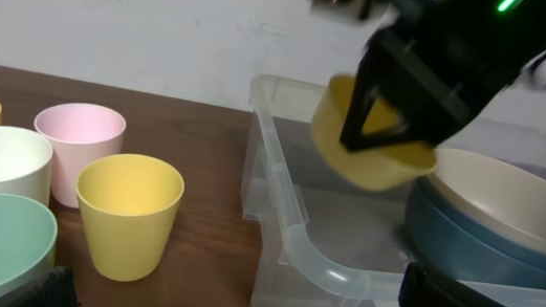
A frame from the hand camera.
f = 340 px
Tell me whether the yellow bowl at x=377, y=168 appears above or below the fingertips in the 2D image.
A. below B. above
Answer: B
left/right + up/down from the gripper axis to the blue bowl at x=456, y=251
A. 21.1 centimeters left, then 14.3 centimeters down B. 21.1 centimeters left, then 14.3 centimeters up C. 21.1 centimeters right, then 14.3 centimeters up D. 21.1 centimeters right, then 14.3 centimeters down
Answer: D
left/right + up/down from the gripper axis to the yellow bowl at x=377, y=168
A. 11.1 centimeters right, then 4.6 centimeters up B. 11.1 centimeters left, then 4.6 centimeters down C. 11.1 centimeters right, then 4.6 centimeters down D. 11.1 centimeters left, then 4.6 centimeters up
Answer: C
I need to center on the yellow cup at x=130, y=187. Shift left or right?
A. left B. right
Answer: A
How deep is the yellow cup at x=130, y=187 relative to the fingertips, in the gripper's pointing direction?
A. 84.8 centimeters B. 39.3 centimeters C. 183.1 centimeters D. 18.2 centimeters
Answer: D
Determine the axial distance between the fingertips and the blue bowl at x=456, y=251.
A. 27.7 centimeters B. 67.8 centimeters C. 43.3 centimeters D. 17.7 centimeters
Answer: D
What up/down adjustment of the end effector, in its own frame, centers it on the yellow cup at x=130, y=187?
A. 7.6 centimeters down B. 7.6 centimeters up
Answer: A
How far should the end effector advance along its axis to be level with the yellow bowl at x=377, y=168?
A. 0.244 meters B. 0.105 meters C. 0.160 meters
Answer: C
